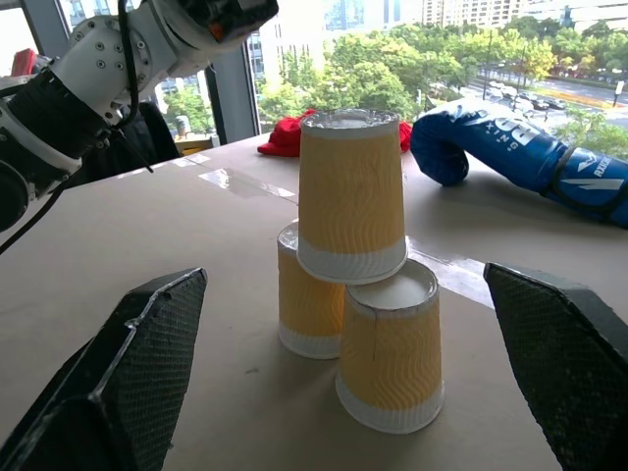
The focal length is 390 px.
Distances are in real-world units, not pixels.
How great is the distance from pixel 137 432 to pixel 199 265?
1.135 ft

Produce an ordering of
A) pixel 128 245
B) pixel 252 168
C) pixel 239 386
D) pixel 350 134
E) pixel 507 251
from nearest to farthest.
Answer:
pixel 350 134 → pixel 239 386 → pixel 507 251 → pixel 128 245 → pixel 252 168

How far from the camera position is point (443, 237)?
0.407 metres

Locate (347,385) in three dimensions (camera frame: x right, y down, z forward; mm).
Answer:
(23, 90, 232)

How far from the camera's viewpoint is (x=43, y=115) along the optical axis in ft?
0.885

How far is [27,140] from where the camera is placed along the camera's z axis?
0.271 meters

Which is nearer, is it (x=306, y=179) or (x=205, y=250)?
(x=306, y=179)

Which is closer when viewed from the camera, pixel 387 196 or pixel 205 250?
pixel 387 196

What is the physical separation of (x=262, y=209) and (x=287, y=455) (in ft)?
1.093

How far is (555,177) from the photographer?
0.410 m

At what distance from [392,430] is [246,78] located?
4.084ft

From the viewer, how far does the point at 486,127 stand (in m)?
0.453

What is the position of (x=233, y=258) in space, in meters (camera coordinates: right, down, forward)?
(-0.080, 0.025, 0.406)

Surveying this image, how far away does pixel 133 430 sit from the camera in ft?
0.207

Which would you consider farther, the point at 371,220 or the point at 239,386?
the point at 239,386

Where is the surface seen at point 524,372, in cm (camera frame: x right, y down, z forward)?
(4.6, 3.0, 8.2)

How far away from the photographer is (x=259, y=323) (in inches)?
12.43

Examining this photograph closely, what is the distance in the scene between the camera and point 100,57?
0.887 ft

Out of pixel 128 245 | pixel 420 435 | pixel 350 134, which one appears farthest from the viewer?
pixel 128 245

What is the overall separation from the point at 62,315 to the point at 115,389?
1.154 ft

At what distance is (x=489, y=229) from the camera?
0.413 m

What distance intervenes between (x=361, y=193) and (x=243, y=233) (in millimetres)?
283

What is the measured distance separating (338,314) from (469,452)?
10.9cm
